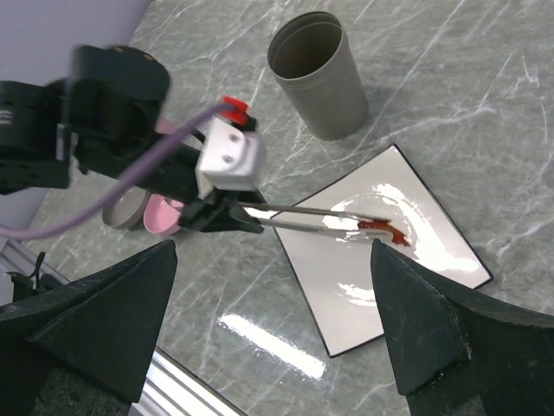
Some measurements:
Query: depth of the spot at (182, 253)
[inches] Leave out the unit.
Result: 23.5
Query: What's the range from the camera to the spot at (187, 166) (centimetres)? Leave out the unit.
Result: 32.3
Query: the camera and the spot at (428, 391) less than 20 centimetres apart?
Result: yes
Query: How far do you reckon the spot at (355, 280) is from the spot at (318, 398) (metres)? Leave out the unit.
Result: 0.158
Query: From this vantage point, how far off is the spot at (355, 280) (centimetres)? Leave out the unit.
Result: 44.8
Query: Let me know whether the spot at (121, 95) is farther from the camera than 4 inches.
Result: yes
